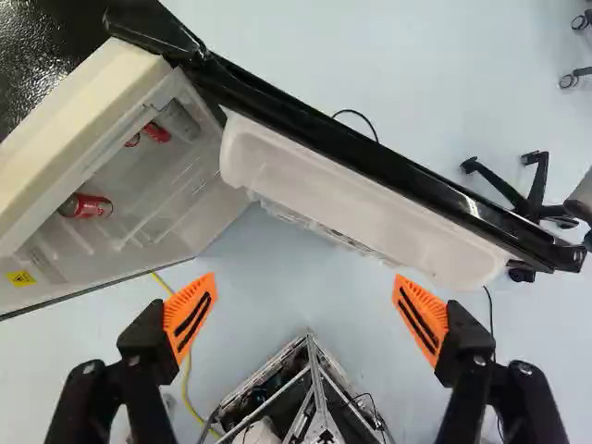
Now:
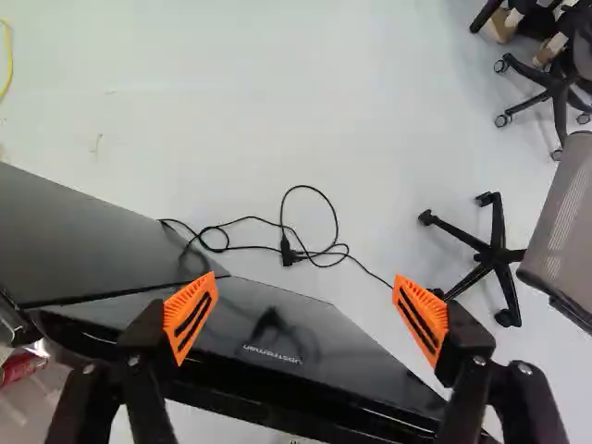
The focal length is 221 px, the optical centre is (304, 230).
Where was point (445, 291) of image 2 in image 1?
hidden
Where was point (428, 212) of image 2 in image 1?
[474, 159]
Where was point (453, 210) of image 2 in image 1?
[497, 163]
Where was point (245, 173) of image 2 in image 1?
[295, 85]
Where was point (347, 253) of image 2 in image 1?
hidden
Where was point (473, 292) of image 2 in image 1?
hidden
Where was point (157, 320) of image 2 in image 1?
on the gripper
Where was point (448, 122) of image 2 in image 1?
[514, 70]
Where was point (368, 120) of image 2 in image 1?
[433, 50]
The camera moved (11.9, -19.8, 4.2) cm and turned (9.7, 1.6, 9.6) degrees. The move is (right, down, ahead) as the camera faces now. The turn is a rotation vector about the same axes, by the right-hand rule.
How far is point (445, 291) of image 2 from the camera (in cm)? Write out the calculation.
Same point in image 1: hidden, so can't triangulate
Depth ≈ 105.3 cm
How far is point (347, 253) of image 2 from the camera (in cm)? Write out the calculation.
Same point in image 1: hidden, so can't triangulate
Depth ≈ 104.7 cm
